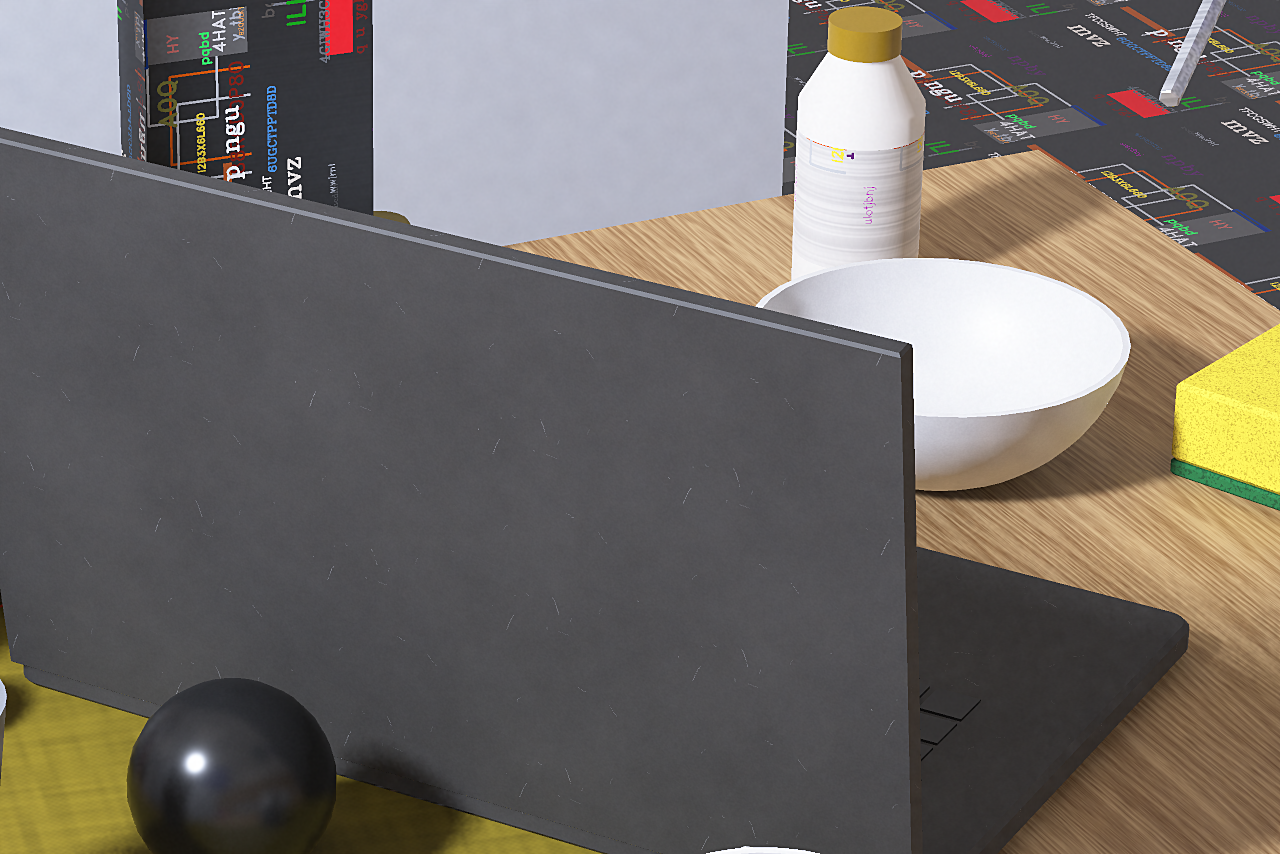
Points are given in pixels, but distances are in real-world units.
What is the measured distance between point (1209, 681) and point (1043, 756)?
0.345ft

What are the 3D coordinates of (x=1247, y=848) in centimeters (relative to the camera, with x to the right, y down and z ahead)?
(19.9, 13.8, 153.5)

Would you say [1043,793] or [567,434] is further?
[1043,793]

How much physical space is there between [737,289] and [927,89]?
106.66 inches

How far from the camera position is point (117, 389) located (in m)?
1.515

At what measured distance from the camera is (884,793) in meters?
1.441

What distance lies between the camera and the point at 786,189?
438.0 centimetres

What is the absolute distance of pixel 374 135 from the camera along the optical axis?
2.216m

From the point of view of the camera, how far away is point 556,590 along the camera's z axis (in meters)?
1.465

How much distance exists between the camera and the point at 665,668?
146.0 centimetres

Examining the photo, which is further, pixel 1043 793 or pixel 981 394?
pixel 981 394

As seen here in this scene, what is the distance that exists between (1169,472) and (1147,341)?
12.1 cm

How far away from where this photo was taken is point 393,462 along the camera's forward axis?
147.1cm

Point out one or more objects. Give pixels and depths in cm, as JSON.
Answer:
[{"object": "bottle", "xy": [858, 148], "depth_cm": 189.2}, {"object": "bowl", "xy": [977, 357], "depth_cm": 183.5}]

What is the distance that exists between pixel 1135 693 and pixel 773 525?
24.7 centimetres

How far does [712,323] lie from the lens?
137.8 centimetres

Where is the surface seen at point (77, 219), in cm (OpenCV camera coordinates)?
(-17.8, -6.6, 148.4)

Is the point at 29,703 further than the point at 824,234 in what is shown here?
No
